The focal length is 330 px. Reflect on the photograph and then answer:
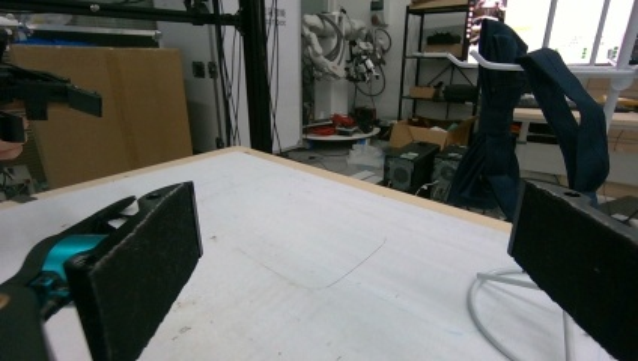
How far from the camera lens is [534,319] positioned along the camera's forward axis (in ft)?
0.905

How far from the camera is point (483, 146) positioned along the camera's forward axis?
0.201 metres

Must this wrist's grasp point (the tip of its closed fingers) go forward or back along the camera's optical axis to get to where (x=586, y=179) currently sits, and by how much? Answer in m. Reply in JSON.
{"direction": "forward", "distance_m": 0.041}

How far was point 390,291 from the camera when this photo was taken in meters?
0.311

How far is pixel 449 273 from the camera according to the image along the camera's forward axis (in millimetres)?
337

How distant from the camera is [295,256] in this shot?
0.364 m

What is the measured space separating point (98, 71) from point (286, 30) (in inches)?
49.79

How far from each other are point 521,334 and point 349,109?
346.3 centimetres

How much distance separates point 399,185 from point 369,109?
1876 millimetres

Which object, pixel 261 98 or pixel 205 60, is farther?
pixel 205 60

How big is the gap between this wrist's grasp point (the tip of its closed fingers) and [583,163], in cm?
12.4

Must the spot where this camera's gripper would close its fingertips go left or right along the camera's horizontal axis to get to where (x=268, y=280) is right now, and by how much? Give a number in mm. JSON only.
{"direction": "left", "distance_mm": 59}

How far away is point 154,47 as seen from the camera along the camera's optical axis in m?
1.978

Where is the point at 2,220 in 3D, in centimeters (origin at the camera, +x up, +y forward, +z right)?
(-5.6, 44.6, -43.5)

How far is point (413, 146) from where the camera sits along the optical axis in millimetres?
1862

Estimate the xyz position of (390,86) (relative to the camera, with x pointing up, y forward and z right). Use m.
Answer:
(0.983, 3.445, 0.748)

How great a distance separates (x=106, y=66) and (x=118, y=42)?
0.255m

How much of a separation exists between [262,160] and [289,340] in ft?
1.574

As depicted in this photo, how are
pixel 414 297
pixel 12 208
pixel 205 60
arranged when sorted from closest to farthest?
pixel 414 297
pixel 12 208
pixel 205 60

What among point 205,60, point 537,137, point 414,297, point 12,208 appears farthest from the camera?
point 205,60

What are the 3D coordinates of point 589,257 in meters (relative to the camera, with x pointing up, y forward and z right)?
(-0.017, 0.068, 0.057)

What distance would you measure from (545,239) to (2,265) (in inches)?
19.13

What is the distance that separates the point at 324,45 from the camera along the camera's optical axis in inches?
115.58

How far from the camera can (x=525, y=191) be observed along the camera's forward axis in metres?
0.088

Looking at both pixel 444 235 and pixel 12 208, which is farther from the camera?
pixel 12 208

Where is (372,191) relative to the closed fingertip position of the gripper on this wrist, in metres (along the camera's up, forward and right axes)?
(-0.014, 0.439, 0.080)

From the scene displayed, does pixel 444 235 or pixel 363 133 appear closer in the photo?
pixel 444 235
